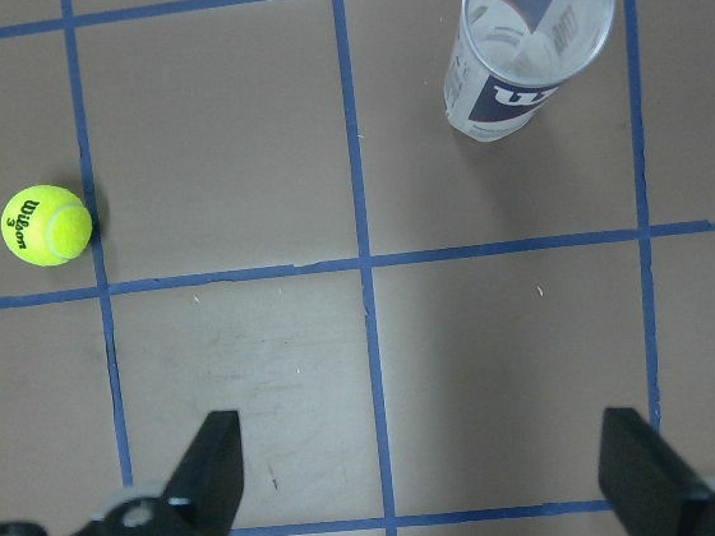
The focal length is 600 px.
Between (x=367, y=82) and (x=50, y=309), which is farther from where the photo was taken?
(x=50, y=309)

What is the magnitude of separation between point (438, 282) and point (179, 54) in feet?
0.988

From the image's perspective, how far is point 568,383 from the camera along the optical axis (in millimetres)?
515

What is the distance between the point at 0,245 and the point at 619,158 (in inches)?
21.81

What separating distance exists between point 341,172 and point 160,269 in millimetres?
185

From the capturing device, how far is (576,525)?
521 millimetres

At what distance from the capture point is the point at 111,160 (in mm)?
540

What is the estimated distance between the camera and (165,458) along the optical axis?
0.552 m

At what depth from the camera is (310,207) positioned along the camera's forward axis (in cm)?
52.6

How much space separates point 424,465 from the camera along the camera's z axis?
1.740ft

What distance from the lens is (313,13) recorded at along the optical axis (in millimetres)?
516

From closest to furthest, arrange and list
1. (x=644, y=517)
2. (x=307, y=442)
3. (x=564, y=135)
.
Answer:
(x=644, y=517) → (x=564, y=135) → (x=307, y=442)

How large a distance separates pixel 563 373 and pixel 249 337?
0.279 m

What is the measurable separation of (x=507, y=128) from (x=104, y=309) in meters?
0.385

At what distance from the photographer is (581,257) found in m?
0.508

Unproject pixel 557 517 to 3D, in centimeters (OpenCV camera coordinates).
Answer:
(17.8, 22.2, 52.2)

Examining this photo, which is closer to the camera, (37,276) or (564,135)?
(564,135)

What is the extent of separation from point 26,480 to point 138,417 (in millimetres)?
127

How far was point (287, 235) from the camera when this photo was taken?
530 mm

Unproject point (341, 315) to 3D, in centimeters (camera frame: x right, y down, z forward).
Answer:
(-1.4, 4.3, 53.0)

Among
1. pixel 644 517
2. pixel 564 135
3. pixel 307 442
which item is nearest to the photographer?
pixel 644 517

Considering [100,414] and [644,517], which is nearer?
[644,517]

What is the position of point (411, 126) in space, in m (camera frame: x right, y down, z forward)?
(0.047, -0.121, 0.514)
